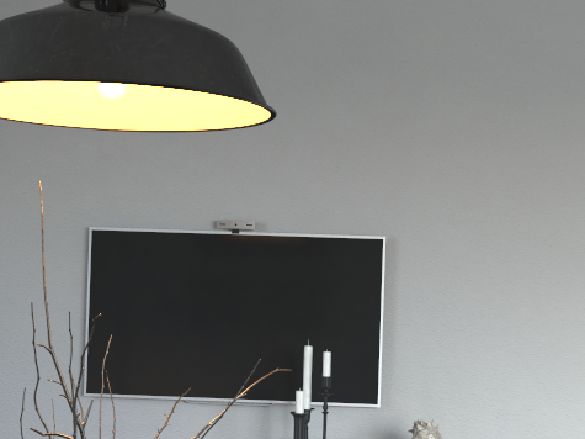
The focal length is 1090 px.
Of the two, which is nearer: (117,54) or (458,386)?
(117,54)

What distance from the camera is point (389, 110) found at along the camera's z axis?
13.0 ft

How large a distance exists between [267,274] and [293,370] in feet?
1.16

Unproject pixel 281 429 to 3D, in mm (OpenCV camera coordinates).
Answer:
(-40, 757, 3902)

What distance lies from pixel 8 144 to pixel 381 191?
137 centimetres

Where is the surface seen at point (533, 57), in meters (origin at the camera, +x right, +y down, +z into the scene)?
(0.86, -0.58, 3.95)

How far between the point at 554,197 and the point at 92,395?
180 centimetres

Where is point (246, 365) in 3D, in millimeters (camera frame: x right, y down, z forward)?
(-163, 522, 3878)

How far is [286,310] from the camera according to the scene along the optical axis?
3884 mm

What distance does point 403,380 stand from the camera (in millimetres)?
3901

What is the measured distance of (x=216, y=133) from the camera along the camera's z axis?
3.96 metres

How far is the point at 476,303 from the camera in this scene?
3.91 metres

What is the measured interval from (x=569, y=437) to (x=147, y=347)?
60.7 inches

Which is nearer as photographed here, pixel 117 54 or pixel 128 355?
pixel 117 54

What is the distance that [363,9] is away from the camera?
3976 mm

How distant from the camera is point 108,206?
396 centimetres

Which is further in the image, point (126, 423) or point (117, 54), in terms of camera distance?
point (126, 423)

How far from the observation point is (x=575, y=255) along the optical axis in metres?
3.91

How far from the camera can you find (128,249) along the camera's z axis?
3.91 meters

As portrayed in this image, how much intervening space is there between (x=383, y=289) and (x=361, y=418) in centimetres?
47

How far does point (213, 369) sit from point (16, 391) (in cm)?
73
